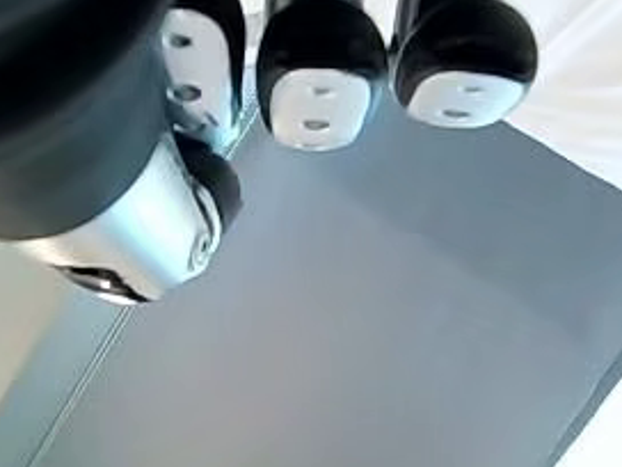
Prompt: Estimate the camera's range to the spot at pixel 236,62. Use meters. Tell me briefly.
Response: The spot at pixel 236,62 lies at roughly 0.12 meters from the camera.

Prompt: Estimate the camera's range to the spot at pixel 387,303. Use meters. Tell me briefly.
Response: The spot at pixel 387,303 lies at roughly 1.30 meters from the camera.

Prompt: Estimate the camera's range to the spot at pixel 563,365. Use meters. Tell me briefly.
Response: The spot at pixel 563,365 lies at roughly 1.35 meters from the camera.

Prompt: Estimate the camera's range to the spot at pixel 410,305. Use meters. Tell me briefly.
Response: The spot at pixel 410,305 lies at roughly 1.30 meters from the camera.

